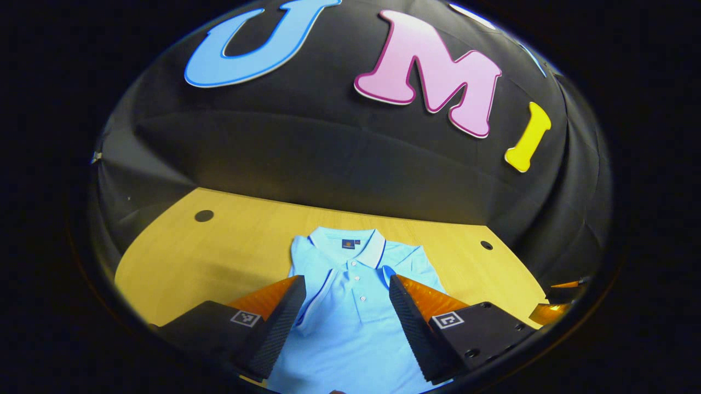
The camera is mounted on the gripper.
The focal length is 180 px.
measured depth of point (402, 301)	9.9 centimetres.
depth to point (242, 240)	29.9 centimetres.
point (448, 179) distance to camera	40.1 centimetres.
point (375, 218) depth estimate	47.9 centimetres.
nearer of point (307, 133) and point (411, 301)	Point (411, 301).
